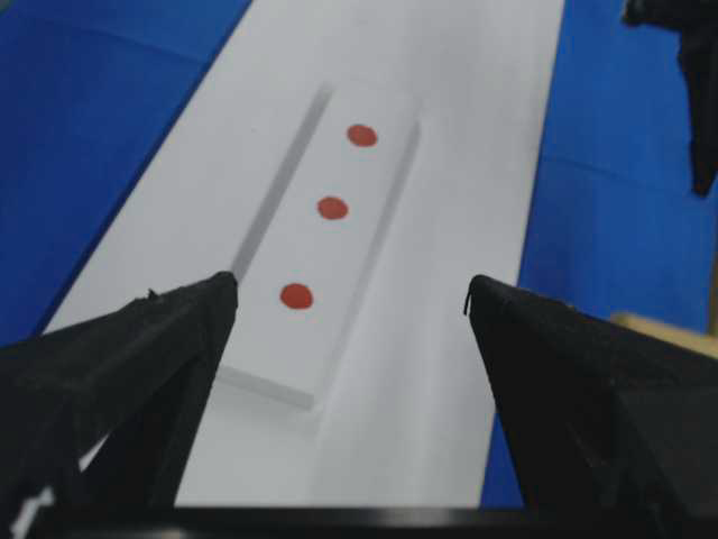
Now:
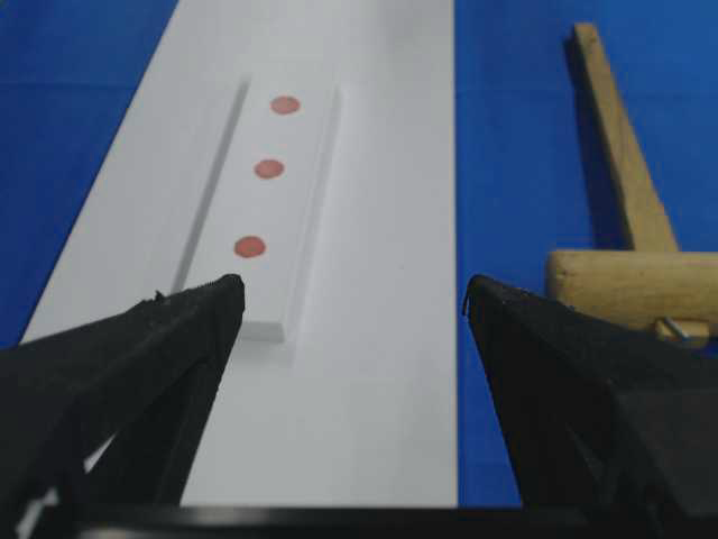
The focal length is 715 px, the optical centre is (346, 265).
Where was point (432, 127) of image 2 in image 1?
[506, 194]
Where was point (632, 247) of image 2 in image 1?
hidden
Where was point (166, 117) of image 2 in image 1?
[233, 113]
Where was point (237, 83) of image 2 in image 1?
[313, 91]
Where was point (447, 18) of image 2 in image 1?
[544, 67]
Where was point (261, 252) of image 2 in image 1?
[308, 305]
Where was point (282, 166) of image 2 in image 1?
[346, 208]
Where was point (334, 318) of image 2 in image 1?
[368, 393]
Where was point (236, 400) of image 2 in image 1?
[251, 464]
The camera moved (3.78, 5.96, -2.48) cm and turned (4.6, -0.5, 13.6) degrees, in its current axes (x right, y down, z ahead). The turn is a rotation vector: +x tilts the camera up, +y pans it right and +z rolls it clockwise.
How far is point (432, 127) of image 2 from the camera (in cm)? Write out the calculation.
In image 1: (506, 194)
Lens distortion: small
With the camera's turn undone = (506, 194) rotated by (-4.6, 0.5, -13.6) degrees = (497, 215)
Shift in y = 215 − 127 = 88 px
Pixels from centre = 215 − 265 = -50 px
Depth = (focal length × move down − pixels from centre × move ahead) / shift = (715 × 5.96 − (-50) × (-2.48)) / 88 = (4261.4 − 124) / 88 = 4137.4 / 88 = 47.0 cm
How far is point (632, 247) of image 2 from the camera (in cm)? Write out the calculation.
In image 1: hidden, so can't triangulate
Depth by eye ≈ 38.1 cm
